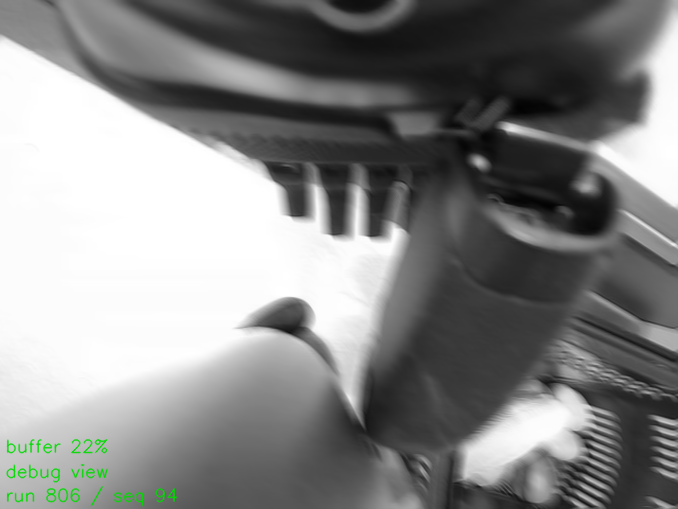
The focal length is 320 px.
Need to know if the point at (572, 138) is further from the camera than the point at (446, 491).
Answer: no
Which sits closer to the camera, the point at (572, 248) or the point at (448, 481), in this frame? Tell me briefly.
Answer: Closer: the point at (572, 248)
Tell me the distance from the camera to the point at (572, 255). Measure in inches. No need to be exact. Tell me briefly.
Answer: Somewhere near 2 inches.
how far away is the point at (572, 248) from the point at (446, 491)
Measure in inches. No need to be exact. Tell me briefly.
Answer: I'd say 13 inches.
